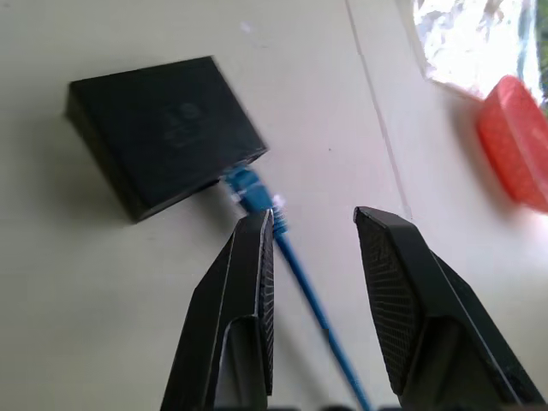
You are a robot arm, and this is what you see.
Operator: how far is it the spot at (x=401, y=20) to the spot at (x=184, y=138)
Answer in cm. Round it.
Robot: Around 30 centimeters.
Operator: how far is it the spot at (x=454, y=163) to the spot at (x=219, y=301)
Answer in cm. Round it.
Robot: Around 30 centimeters.
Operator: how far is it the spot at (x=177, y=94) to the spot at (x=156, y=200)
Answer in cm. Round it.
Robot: Around 4 centimeters.
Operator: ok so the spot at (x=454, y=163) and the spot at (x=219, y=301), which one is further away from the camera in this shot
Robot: The spot at (x=454, y=163).
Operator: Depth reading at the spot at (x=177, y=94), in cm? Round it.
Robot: Around 13 centimeters.
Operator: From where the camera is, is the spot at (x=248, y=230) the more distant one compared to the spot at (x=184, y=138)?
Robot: No.
